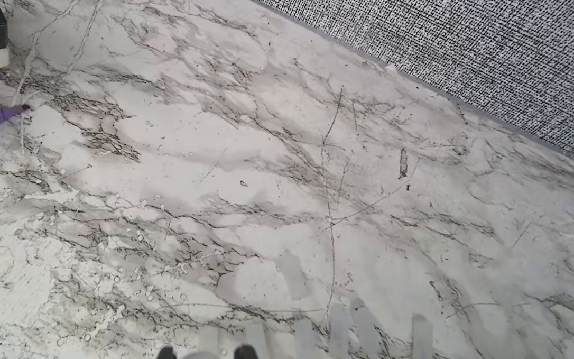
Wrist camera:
- The surface at column 179, row 339 or the surface at column 243, row 168, which one's closer? Reply in plain English.
- The nearer one is the surface at column 179, row 339.
- What's the distance from my viewpoint to the surface at column 543, row 152? Reply in plain English.
- About 0.571 m from the camera.
- Which sits closer to the camera, the surface at column 137, row 242 or the surface at column 120, row 119, in this frame? Reply in plain English.
- Should be the surface at column 137, row 242.
- Tell me how far into the scene the surface at column 241, row 287 sits, measured from the camera. Reply in plain English.
- 0.326 m from the camera.
- Between the surface at column 179, row 339 and the surface at column 243, row 168, how far is it? Reply in plain English.
- Looks like 0.175 m.
- How far is the surface at column 260, row 279 from where the picture was taken? Reply in plain English.
- Roughly 0.336 m.
